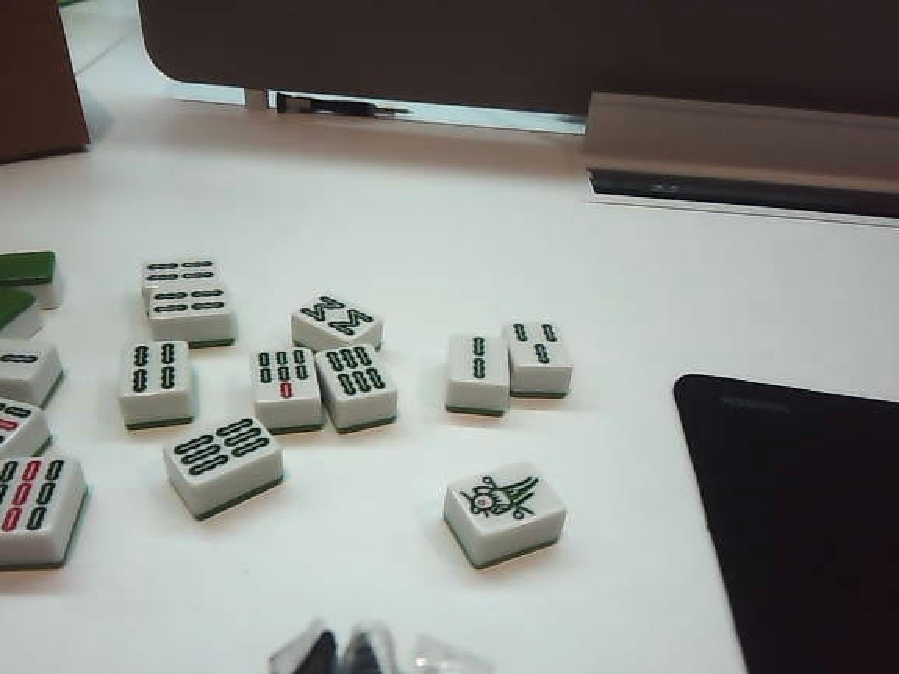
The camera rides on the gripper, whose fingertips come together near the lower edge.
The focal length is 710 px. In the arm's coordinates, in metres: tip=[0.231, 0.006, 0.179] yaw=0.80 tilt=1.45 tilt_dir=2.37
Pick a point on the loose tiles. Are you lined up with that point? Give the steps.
Loose tiles: pixel (224, 465)
Where the gripper would land, going straight down: below the image
Offset right in the image: about -0.070 m
Offset up in the image: about 0.171 m
Image right, in the arm's axes = (cos(yaw), sin(yaw)) = (cos(0.80), sin(0.80)) = (0.697, 0.717)
Image up, in the arm's axes = (-sin(yaw), cos(yaw)) = (-0.717, 0.697)
Move = offset right * image right + offset up * image up = -0.070 * (0.697, 0.717) + 0.171 * (-0.717, 0.697) = (-0.171, 0.069) m
New position = tip + move = (0.231, 0.006) + (-0.171, 0.069) = (0.060, 0.075) m
Distance to move = sqrt((-0.171)^2 + 0.069^2) = 0.184 m
Lined up (within 0.02 m)? 0.184 >= 0.02, so no
